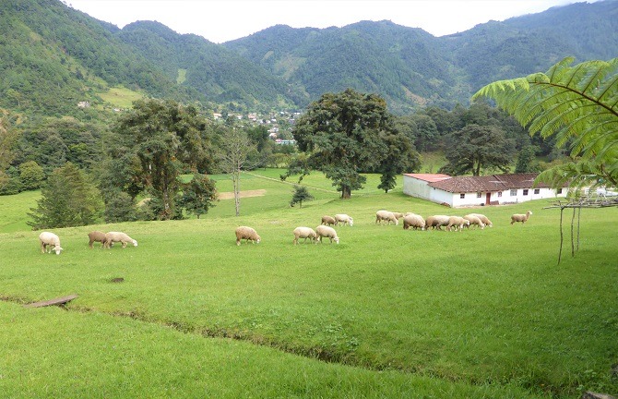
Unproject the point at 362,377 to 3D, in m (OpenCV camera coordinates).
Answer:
(1.07, 3.51, 7.72)

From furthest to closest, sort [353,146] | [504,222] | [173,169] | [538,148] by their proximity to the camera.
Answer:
1. [538,148]
2. [353,146]
3. [173,169]
4. [504,222]

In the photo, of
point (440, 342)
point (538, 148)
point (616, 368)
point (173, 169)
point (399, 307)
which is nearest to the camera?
point (616, 368)

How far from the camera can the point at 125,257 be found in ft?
65.8

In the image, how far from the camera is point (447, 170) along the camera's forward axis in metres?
68.5

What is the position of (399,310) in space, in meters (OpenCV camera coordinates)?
(2.60, 3.18, 11.19)

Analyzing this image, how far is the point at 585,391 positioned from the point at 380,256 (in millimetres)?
10960

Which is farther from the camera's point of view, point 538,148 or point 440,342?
point 538,148

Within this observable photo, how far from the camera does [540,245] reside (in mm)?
18172

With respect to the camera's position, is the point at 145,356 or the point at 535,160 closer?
the point at 145,356

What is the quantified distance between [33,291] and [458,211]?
34.2 m

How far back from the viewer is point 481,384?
775 cm

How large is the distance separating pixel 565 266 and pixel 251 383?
12.3 m

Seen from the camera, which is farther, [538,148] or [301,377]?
[538,148]

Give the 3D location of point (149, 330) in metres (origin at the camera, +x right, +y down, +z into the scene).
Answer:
(-4.50, 3.69, 11.05)

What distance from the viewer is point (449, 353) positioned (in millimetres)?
8766

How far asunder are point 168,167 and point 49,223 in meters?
17.3

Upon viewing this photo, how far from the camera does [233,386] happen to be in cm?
772

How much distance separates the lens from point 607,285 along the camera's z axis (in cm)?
1200

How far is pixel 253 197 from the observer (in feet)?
237

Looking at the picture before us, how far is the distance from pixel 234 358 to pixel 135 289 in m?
7.12

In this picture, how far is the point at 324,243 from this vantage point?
21547 mm

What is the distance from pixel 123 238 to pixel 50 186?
1272 inches
